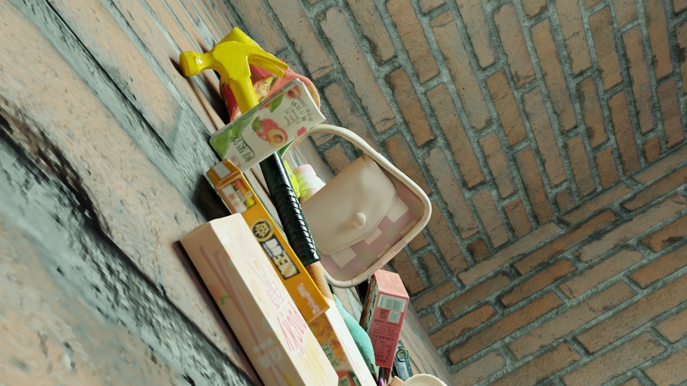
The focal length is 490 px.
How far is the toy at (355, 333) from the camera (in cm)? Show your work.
Edges: (334, 294), (375, 373)
Real size ≈ 11.4 cm
Size in the image = sqrt((375 - 334)^2 + (373 - 294)^2) = 89 px
Depth = focal length * real size / size in the image = 490 * 11.4 / 89 = 62.8 cm
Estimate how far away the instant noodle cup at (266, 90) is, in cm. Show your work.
Edges: (222, 95), (313, 83)
Real size ≈ 14.0 cm
Size in the image = sqrt((313 - 222)^2 + (95 - 83)^2) = 92 px
Depth = focal length * real size / size in the image = 490 * 14.0 / 92 = 74.6 cm
